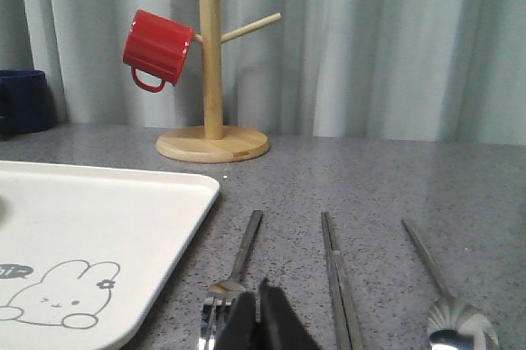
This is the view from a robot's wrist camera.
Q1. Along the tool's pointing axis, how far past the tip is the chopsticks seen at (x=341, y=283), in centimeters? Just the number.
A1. 15.8

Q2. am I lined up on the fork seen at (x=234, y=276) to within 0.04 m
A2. nope

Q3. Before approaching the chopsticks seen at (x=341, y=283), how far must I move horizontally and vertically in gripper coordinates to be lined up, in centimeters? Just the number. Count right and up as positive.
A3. (5.4, -8.3)

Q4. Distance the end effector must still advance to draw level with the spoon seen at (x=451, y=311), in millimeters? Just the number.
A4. 128

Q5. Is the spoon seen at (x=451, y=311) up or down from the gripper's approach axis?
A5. down

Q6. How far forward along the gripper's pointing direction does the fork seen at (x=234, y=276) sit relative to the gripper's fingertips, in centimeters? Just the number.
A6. 16.5

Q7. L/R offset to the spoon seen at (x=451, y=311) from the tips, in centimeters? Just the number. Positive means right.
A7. 11.3

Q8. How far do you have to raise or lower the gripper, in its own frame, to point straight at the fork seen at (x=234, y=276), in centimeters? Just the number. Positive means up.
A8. -8.2

